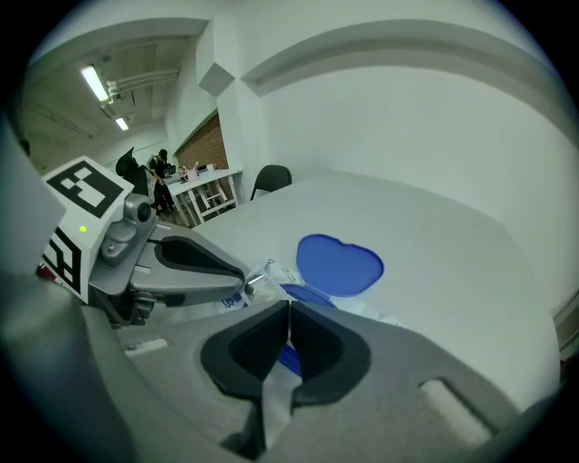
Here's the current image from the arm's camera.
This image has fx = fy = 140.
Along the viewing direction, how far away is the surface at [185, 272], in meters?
0.10 meters
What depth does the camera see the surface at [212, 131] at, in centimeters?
150 centimeters
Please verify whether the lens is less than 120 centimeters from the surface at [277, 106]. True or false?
true
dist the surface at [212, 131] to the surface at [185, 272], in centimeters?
226 centimeters
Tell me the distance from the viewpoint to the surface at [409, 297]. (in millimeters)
146 millimeters
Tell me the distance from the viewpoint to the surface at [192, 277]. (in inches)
4 inches
